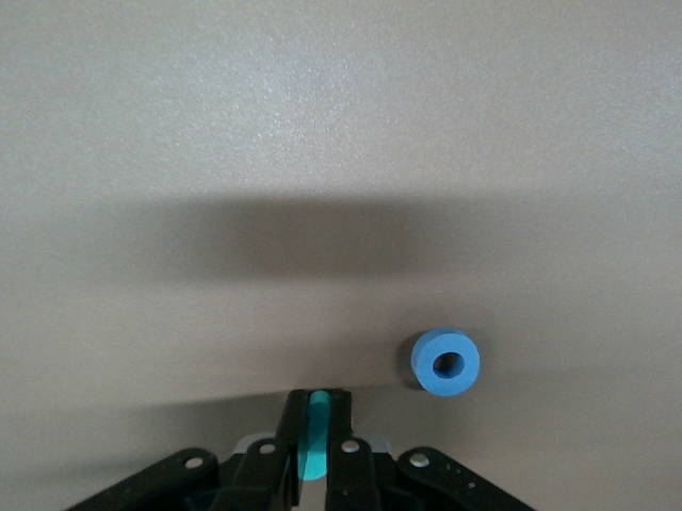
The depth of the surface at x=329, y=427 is 13.3 cm.
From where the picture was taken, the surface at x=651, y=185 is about 15.1 cm away.
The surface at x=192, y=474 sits 10.4 cm from the camera.
